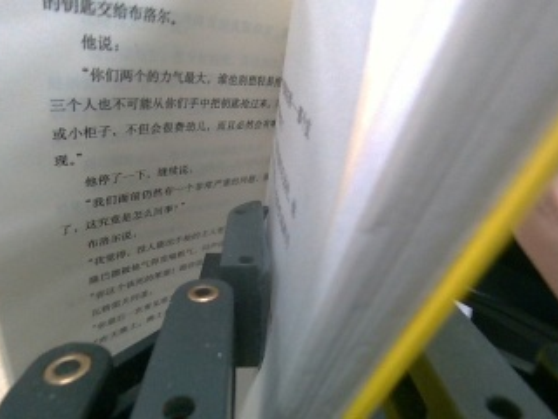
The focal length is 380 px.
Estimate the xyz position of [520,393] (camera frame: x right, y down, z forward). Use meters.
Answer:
(0.030, 0.023, 0.049)

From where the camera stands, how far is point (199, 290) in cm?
7.2

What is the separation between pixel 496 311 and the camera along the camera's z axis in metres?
0.394

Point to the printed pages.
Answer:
[145,175]

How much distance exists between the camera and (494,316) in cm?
39.3

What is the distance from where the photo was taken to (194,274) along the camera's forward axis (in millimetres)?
158

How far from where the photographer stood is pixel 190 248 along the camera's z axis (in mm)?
156

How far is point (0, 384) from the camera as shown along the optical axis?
0.196m

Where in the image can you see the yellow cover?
(442, 288)

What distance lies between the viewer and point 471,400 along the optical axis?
49 millimetres

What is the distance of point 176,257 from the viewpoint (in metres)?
0.152

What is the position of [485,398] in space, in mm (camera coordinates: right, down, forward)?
(26, 24, 49)
